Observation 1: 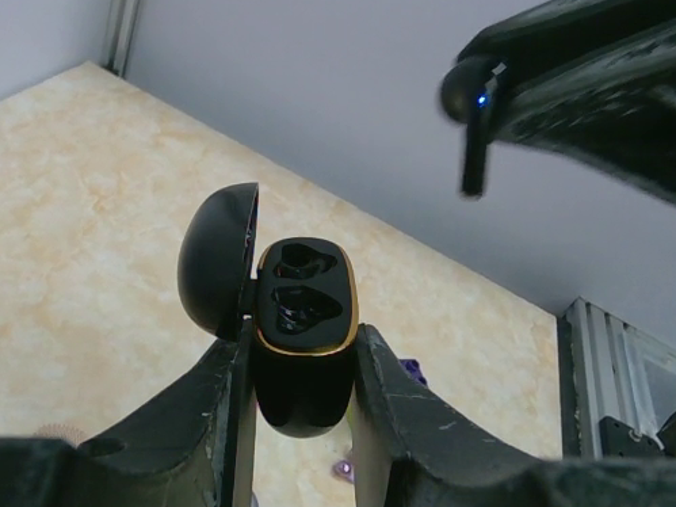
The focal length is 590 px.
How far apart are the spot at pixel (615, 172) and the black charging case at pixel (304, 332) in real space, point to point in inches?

Roughly 3.7 inches.

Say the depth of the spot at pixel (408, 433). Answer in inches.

Roughly 3.3 inches.

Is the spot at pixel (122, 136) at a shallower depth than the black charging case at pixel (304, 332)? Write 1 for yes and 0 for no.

0

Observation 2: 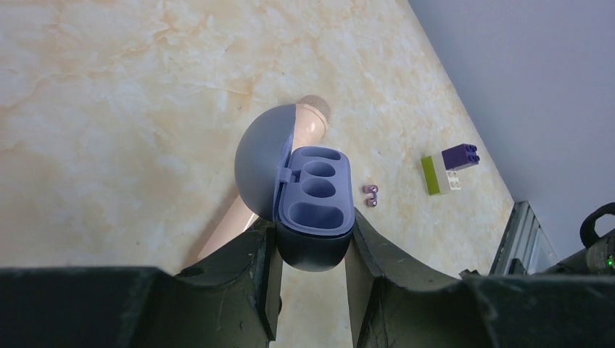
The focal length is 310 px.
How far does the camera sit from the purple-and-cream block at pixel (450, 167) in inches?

Roughly 19.3 inches.

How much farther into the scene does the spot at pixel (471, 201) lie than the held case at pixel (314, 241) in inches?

Roughly 19.8 inches.

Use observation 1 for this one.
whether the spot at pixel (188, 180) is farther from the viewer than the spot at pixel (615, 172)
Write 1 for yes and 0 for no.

1

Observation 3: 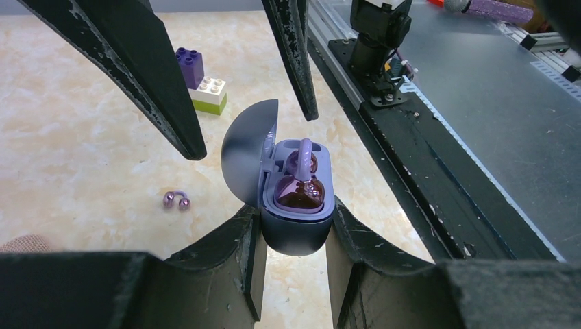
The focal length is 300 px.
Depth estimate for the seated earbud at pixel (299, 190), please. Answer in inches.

Roughly 4.0 inches.

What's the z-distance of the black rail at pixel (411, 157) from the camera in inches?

Roughly 17.2 inches.

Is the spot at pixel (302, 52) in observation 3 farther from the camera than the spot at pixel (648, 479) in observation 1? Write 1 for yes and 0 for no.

1

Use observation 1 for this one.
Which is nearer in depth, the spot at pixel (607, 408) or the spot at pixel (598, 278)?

The spot at pixel (607, 408).

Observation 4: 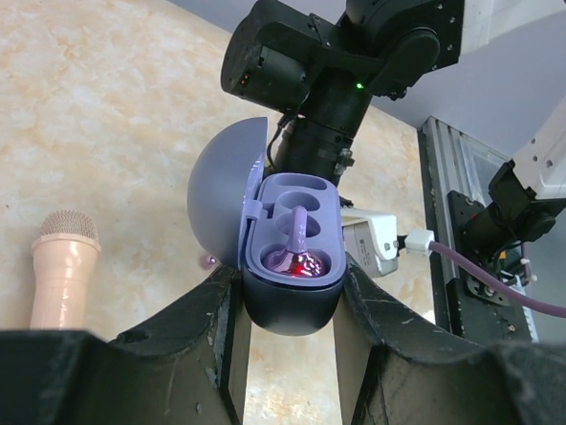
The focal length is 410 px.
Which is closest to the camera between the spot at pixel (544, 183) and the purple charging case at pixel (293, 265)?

The purple charging case at pixel (293, 265).

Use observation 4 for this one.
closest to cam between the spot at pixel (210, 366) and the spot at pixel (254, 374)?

The spot at pixel (210, 366).

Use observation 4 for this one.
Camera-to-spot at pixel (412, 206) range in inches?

Roughly 24.2 inches.

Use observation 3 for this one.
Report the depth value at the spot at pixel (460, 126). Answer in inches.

Roughly 19.4 inches.

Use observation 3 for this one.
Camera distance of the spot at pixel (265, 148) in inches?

Roughly 4.6 inches.

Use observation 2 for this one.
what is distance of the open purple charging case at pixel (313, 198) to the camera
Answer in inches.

Roughly 4.4 inches.

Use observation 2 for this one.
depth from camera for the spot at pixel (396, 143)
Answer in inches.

Roughly 19.7 inches.

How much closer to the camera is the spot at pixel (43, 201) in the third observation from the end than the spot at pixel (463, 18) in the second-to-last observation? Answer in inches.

21.6 inches.

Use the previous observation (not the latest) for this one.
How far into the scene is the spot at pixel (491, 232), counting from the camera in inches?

Roughly 14.8 inches.

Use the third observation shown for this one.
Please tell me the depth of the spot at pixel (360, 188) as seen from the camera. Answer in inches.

Roughly 15.4 inches.

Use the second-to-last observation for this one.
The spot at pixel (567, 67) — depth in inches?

Roughly 25.6 inches.

